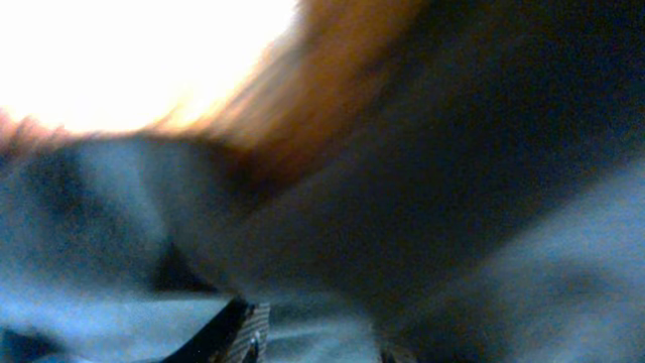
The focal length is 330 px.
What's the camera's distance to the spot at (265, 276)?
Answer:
10.3 cm.
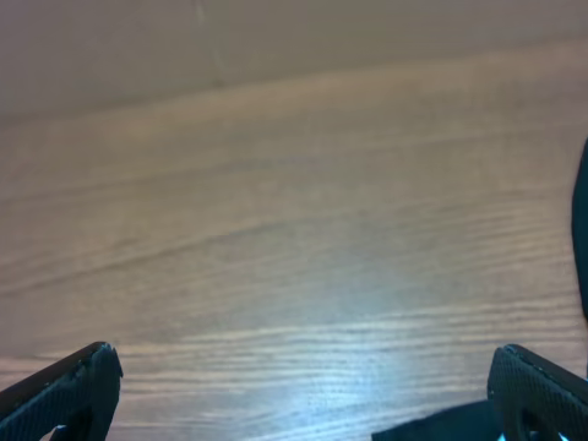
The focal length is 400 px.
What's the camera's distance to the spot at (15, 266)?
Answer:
45.6 cm.
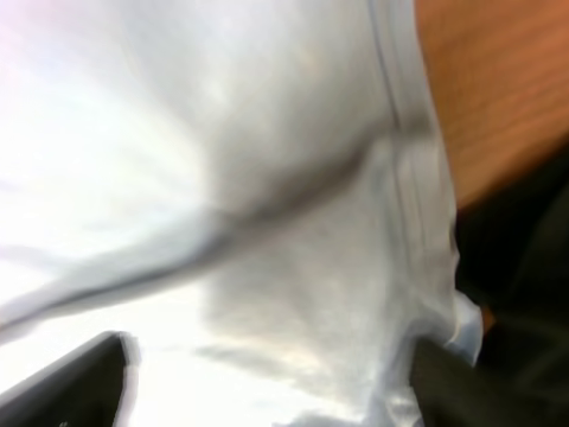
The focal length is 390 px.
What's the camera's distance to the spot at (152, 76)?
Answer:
14.1 cm.
